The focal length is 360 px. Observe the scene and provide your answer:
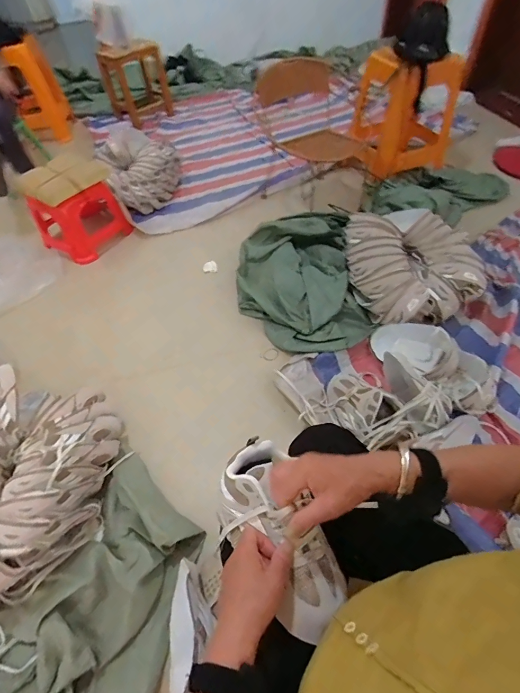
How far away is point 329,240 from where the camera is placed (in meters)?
1.413

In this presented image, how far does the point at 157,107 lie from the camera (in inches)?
86.21

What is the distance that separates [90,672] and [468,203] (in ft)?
6.181

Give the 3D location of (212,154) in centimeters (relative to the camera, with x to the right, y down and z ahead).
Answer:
(-25.0, -101.7, 188.1)

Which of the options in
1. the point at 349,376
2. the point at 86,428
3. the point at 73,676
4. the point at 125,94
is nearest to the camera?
the point at 73,676

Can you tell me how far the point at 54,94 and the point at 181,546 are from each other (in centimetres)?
266.9

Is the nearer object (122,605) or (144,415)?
(122,605)

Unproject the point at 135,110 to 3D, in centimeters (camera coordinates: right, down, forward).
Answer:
(-74.5, -141.0, 212.7)

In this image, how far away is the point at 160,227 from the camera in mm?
1523

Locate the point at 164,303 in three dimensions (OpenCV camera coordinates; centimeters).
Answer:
(-31.8, -14.2, 118.9)

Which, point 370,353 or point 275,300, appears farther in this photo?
point 275,300

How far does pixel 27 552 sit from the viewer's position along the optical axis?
68.2 centimetres

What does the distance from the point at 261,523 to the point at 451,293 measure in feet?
3.162

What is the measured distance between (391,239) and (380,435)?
2.246 feet

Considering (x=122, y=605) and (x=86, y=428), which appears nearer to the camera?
(x=122, y=605)

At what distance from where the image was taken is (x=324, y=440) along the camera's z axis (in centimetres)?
59.0

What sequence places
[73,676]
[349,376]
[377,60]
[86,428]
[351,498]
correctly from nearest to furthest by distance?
1. [351,498]
2. [73,676]
3. [86,428]
4. [349,376]
5. [377,60]

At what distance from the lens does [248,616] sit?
36.0 centimetres

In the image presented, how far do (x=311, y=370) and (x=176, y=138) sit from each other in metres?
1.980

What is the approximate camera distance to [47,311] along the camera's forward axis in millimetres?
1226

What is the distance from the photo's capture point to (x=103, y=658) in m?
0.679

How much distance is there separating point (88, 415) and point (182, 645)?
533 mm

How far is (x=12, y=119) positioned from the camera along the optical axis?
1.613 metres
